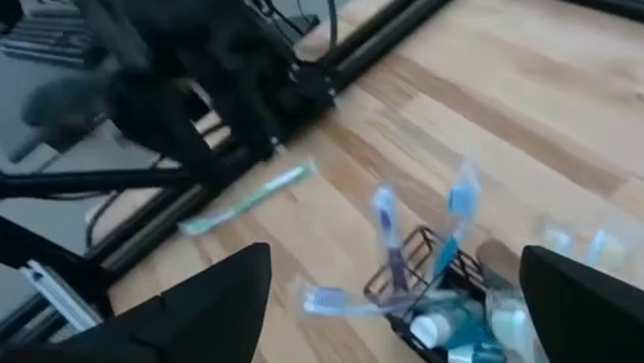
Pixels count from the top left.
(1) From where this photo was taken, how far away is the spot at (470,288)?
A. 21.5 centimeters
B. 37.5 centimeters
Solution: B
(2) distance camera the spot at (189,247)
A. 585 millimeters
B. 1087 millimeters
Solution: A
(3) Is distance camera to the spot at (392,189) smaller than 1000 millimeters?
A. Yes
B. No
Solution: A
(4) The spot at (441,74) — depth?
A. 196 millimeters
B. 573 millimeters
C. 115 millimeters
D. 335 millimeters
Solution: B
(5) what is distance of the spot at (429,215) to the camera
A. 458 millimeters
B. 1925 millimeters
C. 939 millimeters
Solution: A
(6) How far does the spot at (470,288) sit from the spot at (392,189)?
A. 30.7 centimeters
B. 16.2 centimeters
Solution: B
